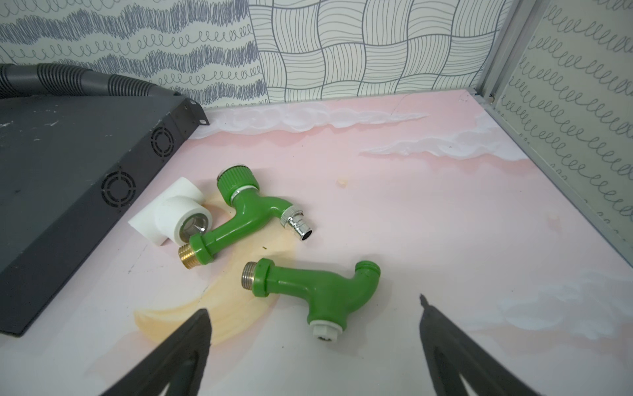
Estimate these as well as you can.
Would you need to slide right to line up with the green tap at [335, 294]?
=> yes
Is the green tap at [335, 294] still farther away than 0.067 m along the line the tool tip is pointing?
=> no
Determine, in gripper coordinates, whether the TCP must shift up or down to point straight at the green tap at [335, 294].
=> down
